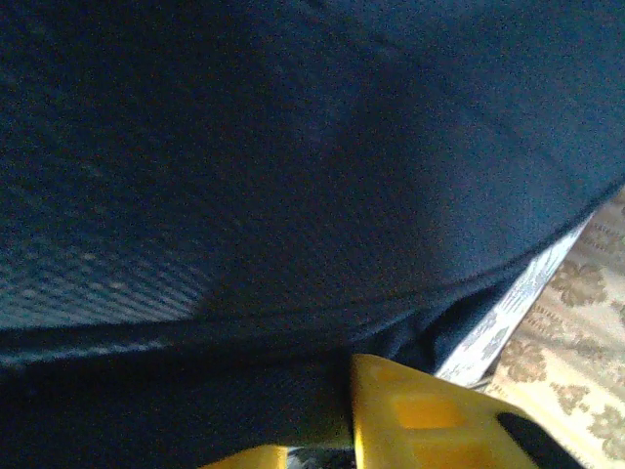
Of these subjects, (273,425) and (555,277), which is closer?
(273,425)

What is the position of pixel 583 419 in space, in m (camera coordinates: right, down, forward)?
(0.362, 0.249, 0.509)

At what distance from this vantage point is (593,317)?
0.517 meters

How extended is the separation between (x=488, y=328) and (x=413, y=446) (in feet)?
1.484

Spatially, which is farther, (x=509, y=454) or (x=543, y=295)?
(x=543, y=295)

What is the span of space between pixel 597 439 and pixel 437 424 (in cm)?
59.5

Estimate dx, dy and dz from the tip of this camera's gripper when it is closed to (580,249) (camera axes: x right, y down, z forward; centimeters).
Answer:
(37.7, -1.4, 44.5)

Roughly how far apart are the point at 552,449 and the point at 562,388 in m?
0.598

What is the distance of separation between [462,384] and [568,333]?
17.2 cm

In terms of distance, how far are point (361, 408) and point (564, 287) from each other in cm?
59.2

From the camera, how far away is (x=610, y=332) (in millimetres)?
502

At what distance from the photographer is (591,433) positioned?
50.1 cm

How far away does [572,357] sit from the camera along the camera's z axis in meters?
0.526

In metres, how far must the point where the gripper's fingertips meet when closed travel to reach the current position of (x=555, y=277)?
0.580

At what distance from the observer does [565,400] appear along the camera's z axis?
0.526 metres

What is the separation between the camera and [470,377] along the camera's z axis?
52.1 centimetres

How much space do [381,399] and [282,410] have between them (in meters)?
0.018

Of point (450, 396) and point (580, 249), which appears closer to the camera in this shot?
point (450, 396)

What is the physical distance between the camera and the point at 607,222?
20.48 inches

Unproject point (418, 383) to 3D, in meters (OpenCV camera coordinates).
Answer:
(0.020, 0.029, 0.075)

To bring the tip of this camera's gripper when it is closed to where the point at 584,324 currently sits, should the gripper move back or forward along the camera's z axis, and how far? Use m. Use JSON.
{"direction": "forward", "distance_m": 0.429}

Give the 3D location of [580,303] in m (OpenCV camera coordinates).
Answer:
(0.372, 0.096, 0.530)

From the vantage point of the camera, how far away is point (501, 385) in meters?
0.586

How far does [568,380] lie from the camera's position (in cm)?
52.6
